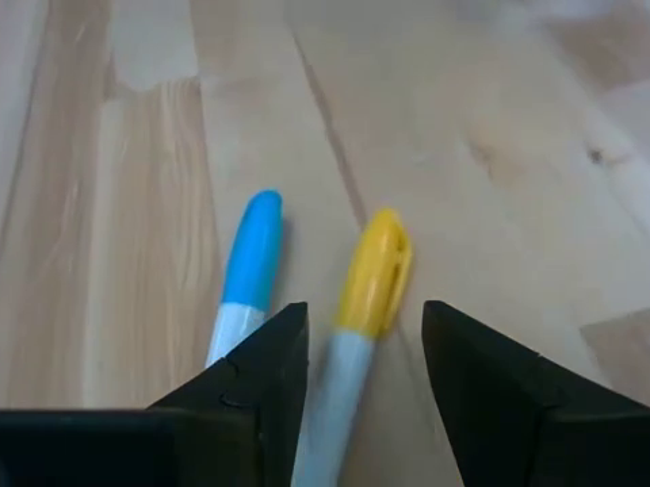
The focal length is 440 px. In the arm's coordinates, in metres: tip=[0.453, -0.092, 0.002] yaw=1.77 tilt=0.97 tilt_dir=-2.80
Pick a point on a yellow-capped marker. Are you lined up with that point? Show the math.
Yellow-capped marker: at (375, 283)
Where the gripper would land if lowered straight down: (369, 324)
Gap right in the picture ≈ 0.003 m
Gap up in the picture ≈ 0.010 m
Picture right, in the arm's axes = (cos(yaw), sin(yaw)) = (cos(1.77), sin(1.77)) = (-0.198, 0.980)
Picture up, in the arm's axes = (-sin(yaw), cos(yaw)) = (-0.980, -0.198)
Move = gap right * picture right + gap up * picture up = 0.003 * (-0.198, 0.980) + 0.010 * (-0.980, -0.198) = (-0.010, 0.001) m
Goal = tip + move = (0.453, -0.092) + (-0.010, 0.001) = (0.443, -0.091) m
Length of the move = sqrt((-0.010)^2 + 0.001^2) = 0.010 m
Lined up (within 0.02 m)? 0.010 < 0.02, so yes
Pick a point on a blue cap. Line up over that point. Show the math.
Blue cap: at (252, 268)
Where the gripper would land if lowered straight down: (369, 324)
Gap right in the picture ≈ -0.030 m
Gap up in the picture ≈ 0.017 m
Picture right, in the arm's axes = (cos(yaw), sin(yaw)) = (cos(1.77), sin(1.77)) = (-0.198, 0.980)
Picture up, in the arm's axes = (-sin(yaw), cos(yaw)) = (-0.980, -0.198)
Move = gap right * picture right + gap up * picture up = -0.030 * (-0.198, 0.980) + 0.017 * (-0.980, -0.198) = (-0.011, -0.033) m
Goal = tip + move = (0.453, -0.092) + (-0.011, -0.033) = (0.442, -0.125) m
Length of the move = sqrt((-0.011)^2 + (-0.033)^2) = 0.035 m
Already lined up (within 0.02 m)? 0.035 >= 0.02, so no
